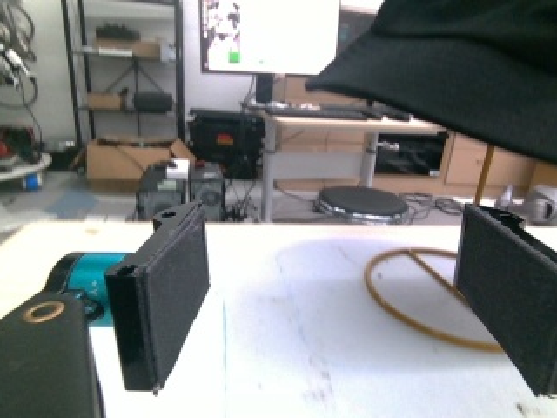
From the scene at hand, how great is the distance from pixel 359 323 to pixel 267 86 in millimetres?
1626

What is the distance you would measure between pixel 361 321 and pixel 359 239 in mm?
161

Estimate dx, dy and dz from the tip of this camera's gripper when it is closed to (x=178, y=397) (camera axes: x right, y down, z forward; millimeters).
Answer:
(-69, 96, 95)

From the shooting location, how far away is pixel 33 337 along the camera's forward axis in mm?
59

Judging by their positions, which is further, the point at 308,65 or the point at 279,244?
the point at 308,65

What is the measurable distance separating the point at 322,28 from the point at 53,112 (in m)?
2.055

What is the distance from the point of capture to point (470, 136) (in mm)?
170

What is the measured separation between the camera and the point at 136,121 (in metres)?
2.889

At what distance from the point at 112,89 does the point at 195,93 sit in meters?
0.627

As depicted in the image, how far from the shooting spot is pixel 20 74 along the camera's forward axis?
232.7 centimetres

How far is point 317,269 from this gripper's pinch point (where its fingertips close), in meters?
0.251

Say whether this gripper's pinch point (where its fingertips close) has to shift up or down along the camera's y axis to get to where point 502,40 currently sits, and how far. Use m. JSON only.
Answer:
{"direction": "up", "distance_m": 0.096}

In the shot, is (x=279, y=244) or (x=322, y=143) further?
(x=322, y=143)

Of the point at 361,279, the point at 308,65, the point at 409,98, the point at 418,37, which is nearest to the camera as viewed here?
the point at 409,98

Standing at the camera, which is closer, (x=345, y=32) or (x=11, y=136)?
(x=345, y=32)

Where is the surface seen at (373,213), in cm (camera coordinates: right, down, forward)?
(30.2, 1.4, 118.9)

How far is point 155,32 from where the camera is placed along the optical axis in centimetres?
271.5

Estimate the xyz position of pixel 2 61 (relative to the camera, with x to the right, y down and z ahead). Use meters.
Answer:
(-1.580, -0.844, 2.228)

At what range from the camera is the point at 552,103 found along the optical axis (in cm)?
17.9

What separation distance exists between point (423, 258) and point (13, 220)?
2.083 metres

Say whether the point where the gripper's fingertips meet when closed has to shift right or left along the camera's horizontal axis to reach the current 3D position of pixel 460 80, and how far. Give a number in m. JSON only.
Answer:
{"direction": "right", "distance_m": 0.077}

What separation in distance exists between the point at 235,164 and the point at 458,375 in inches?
103.23

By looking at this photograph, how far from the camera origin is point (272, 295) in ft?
1.023

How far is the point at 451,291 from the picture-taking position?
1.087 feet

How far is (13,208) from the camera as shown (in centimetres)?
203.0

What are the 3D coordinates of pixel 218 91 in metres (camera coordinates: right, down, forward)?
(-0.456, -0.900, 2.917)

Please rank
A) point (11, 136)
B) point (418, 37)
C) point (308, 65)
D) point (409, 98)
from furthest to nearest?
point (11, 136) → point (308, 65) → point (418, 37) → point (409, 98)
